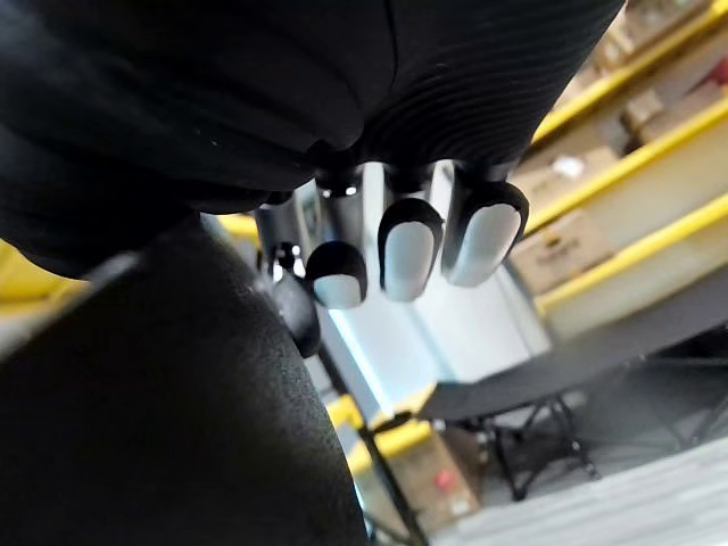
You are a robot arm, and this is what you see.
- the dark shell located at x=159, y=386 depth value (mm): 49
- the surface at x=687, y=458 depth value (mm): 1105
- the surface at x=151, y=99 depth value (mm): 48
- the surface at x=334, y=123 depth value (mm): 64
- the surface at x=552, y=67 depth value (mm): 65
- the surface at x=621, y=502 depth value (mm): 1092
